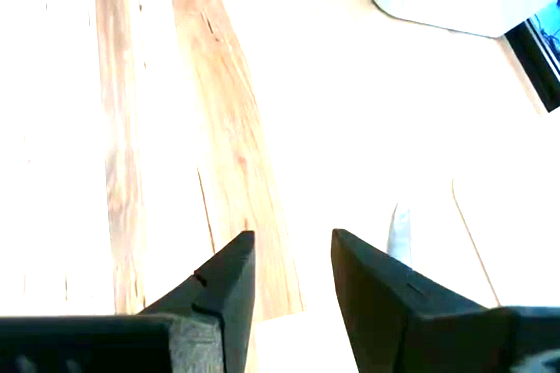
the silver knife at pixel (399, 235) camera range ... 21 cm
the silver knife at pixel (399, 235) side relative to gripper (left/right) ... right
